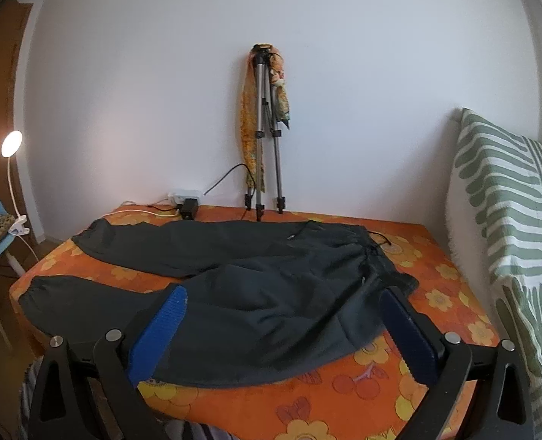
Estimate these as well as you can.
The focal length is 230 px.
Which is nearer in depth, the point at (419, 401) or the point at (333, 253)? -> point at (419, 401)
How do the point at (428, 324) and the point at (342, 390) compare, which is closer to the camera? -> point at (428, 324)
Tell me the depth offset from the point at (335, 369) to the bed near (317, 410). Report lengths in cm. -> -5.7
